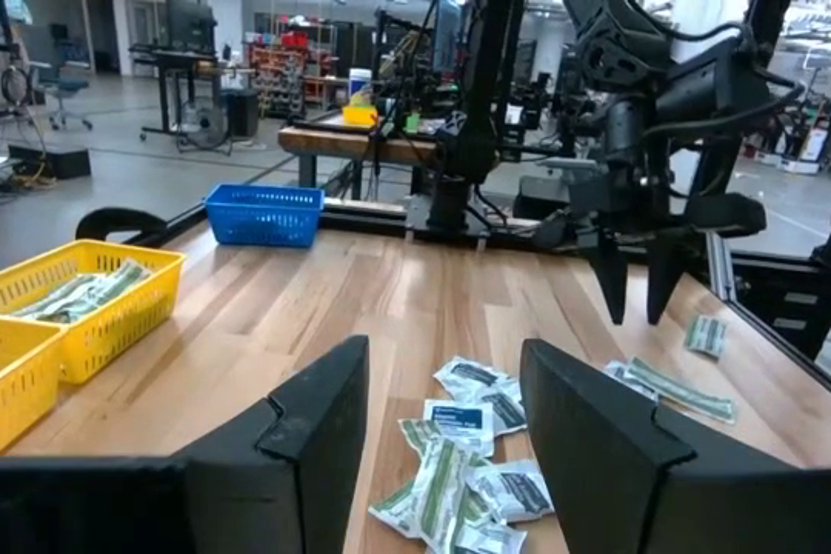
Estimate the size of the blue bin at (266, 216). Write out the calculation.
Physical size ≈ 14.0 cm
Edges: (207, 213), (317, 218)
Size in the image = √((317 - 207)² + (218 - 213)²) = 110 px
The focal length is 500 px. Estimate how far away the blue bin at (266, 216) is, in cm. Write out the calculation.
Distance = focal length · physical size / size in the image = 500 · 14.0 / 110 = 63.6 cm
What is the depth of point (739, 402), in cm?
43.0
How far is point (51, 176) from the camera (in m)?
3.43
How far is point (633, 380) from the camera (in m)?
0.44
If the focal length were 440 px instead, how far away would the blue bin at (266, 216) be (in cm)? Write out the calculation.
Distance = focal length · physical size / size in the image = 440 · 14.0 / 110 = 56.0 cm
